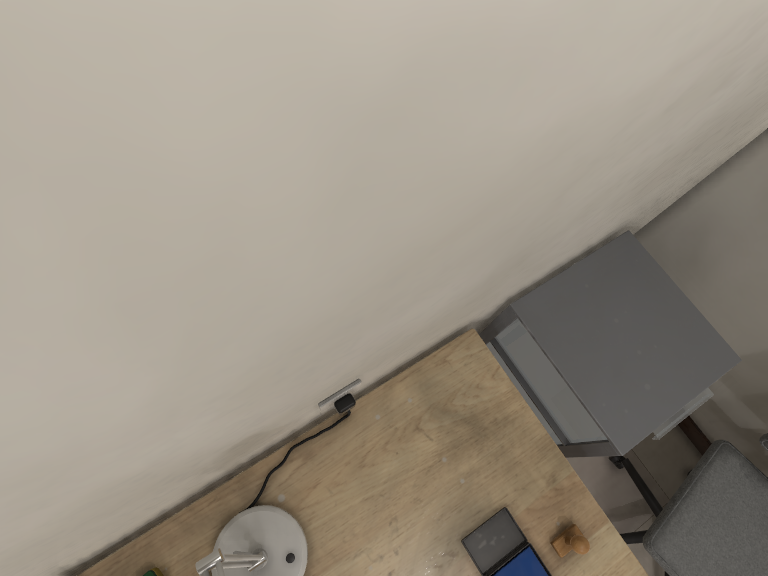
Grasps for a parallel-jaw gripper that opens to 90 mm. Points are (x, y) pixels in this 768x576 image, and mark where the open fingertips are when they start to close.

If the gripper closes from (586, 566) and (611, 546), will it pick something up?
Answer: No

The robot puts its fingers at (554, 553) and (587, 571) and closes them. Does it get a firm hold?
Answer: No

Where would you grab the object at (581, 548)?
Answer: [[573, 558], [577, 528]]

